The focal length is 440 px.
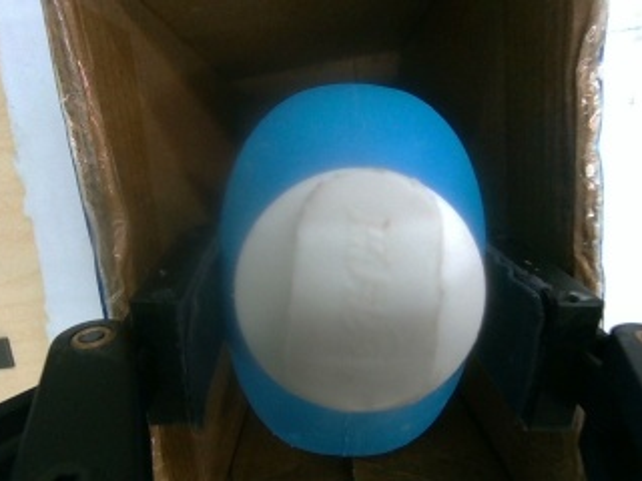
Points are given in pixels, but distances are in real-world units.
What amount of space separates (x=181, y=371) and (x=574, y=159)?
0.259ft

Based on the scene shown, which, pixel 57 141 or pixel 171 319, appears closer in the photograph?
pixel 171 319

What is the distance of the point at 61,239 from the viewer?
0.26 m

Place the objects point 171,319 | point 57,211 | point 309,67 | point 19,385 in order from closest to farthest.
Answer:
1. point 171,319
2. point 309,67
3. point 57,211
4. point 19,385

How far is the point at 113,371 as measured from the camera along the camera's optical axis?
2.40 inches

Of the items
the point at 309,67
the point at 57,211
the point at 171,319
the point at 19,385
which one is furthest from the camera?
the point at 19,385

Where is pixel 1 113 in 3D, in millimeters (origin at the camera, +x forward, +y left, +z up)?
(251, 193, 77)

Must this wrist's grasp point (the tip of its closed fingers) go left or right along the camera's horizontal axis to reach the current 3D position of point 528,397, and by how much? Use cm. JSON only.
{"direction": "right", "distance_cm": 3.3}

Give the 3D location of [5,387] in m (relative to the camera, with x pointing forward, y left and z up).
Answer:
(0.277, 0.210, -0.098)

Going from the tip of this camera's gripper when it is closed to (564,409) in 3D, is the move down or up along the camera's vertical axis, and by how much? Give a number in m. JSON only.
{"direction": "down", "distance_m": 0.023}

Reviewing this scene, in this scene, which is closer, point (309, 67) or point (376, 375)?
point (376, 375)

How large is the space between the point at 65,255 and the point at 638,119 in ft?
1.10

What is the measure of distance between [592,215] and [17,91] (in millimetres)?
289

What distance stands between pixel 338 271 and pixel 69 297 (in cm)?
24.8

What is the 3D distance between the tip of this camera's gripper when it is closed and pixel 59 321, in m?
0.23

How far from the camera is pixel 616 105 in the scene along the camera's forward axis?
24.1cm

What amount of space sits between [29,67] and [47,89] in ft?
0.05

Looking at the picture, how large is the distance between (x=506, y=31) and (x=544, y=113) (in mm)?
31

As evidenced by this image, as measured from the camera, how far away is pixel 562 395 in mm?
78

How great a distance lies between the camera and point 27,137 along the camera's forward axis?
0.24 metres

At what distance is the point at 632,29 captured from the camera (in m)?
0.23

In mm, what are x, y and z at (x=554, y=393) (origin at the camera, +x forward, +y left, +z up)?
(78, -41, -27)

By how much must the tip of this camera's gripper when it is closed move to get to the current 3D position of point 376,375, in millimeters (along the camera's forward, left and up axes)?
(-38, -6, -16)

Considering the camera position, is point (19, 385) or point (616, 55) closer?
point (616, 55)

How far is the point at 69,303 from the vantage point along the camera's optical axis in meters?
0.26

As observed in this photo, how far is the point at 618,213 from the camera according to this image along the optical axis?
0.25m

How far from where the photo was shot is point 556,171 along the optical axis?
0.09m
